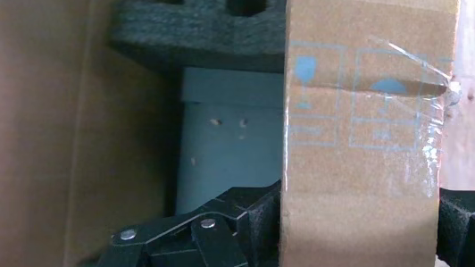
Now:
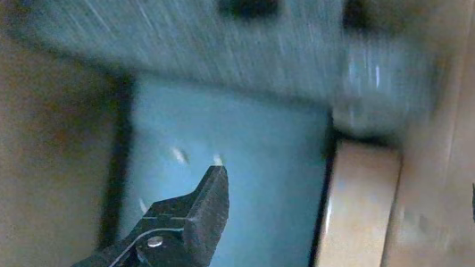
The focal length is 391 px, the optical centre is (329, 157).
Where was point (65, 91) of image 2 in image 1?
[139, 81]
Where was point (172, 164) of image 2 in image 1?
[212, 130]
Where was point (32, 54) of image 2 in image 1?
[120, 56]
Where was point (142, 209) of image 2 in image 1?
[193, 163]
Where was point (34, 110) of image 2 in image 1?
[122, 91]
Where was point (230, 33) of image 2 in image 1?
[237, 23]
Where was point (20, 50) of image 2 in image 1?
[114, 53]
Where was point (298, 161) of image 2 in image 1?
hidden
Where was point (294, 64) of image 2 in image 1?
[278, 37]
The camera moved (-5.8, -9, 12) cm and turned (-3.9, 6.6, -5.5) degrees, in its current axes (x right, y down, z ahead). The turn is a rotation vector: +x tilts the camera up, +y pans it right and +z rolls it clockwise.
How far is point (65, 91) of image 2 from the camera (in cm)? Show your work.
Same point in image 1: (139, 81)
Lens distortion: small
Corrected for the turn = (139, 81) rotated by (3.9, -6.6, 5.5) degrees = (86, 25)
Parallax in y = 25 − 91 = -66 px
Pixels from centre = 25 − 157 = -132 px
Depth = (focal length × move down − pixels from centre × move ahead) ÷ parallax = (391 × (-9) − (-132) × 12) ÷ (-66) = (-3519 − (-1584)) ÷ (-66) = -1935 ÷ (-66) = 29.3 cm
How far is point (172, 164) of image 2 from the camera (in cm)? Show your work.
Same point in image 1: (212, 130)
Lens distortion: small
Corrected for the turn = (212, 130) rotated by (3.9, -6.6, 5.5) degrees = (164, 87)
Parallax in y = 87 − 164 = -77 px
Pixels from centre = 87 − 157 = -70 px
Depth = (focal length × move down − pixels from centre × move ahead) ÷ parallax = (391 × (-9) − (-70) × 12) ÷ (-77) = (-3519 − (-840)) ÷ (-77) = -2679 ÷ (-77) = 34.8 cm
